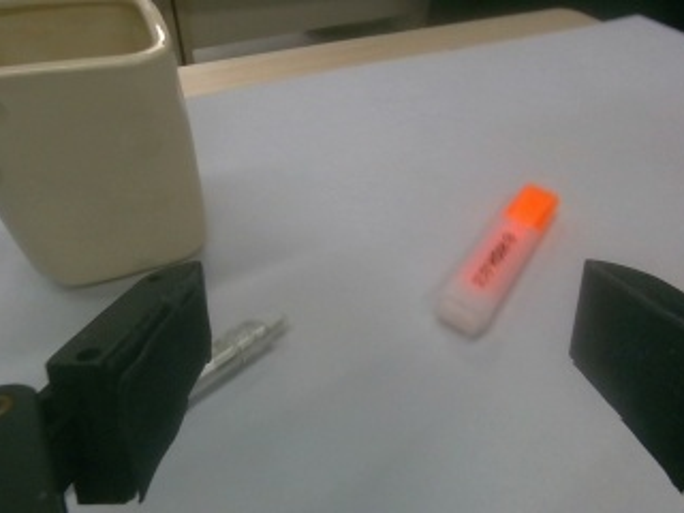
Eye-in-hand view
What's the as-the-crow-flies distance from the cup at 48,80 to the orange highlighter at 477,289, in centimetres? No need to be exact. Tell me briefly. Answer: 19 centimetres
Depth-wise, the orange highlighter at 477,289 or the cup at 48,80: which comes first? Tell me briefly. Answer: Looks like the cup.
